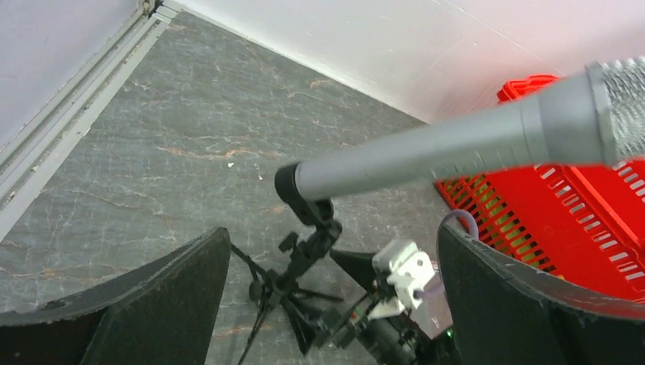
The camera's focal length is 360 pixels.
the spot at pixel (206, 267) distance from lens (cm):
12.4
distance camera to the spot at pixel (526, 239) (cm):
57.7
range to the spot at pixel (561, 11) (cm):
65.3
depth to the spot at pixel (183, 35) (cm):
66.1
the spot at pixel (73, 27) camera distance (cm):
51.8
